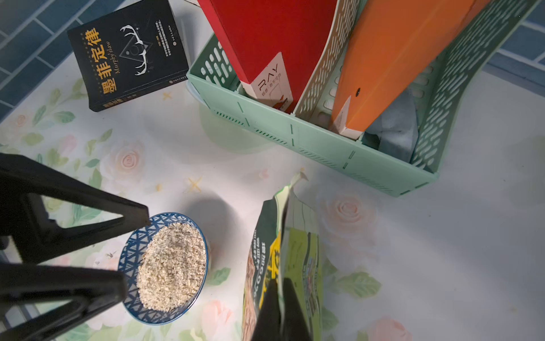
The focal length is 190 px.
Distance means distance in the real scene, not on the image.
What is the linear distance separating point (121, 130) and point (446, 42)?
47.8cm

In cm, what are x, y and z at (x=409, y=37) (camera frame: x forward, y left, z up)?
(11.1, -7.8, 7.5)

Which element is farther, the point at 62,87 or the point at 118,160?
the point at 62,87

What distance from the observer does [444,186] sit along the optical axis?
0.907ft

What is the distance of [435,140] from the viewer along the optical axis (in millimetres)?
222

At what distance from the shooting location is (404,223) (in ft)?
0.885

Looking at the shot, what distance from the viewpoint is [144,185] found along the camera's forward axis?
0.334 meters

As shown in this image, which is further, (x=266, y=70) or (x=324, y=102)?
(x=324, y=102)

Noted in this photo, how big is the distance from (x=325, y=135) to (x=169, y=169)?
0.272 m

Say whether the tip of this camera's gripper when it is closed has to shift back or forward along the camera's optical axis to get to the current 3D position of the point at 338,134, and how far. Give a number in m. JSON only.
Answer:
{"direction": "forward", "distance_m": 0.131}

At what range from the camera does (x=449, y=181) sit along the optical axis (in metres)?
0.278

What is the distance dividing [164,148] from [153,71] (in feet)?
0.511

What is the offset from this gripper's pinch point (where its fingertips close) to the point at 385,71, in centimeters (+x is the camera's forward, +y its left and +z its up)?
(3.8, -7.6, 11.9)

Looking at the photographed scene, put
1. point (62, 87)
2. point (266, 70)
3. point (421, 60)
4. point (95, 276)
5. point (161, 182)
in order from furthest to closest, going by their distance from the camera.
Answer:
point (62, 87)
point (161, 182)
point (266, 70)
point (421, 60)
point (95, 276)

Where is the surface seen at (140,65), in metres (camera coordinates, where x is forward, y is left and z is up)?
(0.382, 0.268, 0.207)

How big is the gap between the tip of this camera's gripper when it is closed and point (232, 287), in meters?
0.212

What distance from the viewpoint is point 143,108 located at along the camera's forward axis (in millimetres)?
382

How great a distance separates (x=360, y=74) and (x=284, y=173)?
0.164 m

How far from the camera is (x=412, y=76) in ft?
0.417

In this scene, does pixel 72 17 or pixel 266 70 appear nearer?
pixel 266 70

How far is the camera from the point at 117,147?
364mm

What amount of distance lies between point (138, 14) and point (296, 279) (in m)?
0.525

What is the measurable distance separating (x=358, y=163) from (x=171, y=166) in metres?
0.305

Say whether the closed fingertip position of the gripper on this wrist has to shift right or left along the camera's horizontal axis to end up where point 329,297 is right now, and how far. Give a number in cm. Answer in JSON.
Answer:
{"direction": "right", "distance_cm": 7.2}

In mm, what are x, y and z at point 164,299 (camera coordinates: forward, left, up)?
(234, 136, -140)

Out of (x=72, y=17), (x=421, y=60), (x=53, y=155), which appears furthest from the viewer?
(x=72, y=17)

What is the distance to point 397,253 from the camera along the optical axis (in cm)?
26.1
